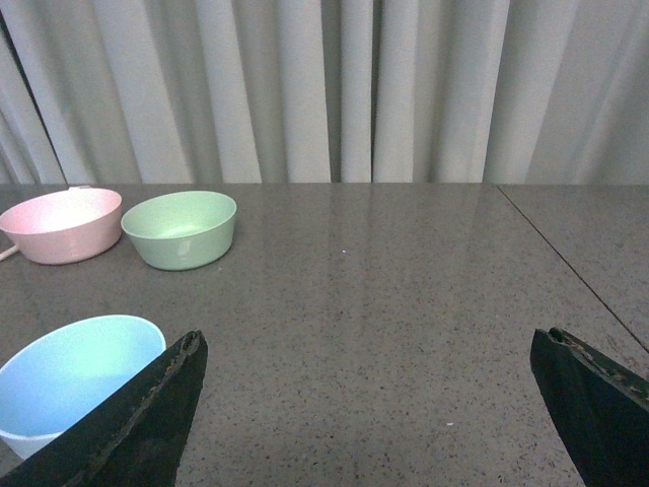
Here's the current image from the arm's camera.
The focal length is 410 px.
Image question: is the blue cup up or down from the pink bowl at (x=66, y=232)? Down.
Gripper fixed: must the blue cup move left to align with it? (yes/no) No.
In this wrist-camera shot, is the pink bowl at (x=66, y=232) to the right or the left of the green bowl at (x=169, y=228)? Left.
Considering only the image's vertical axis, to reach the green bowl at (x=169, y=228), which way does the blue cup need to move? Up.
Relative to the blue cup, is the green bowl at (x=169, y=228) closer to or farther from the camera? Farther.
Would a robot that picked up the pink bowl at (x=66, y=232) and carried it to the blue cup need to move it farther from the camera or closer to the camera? Closer.
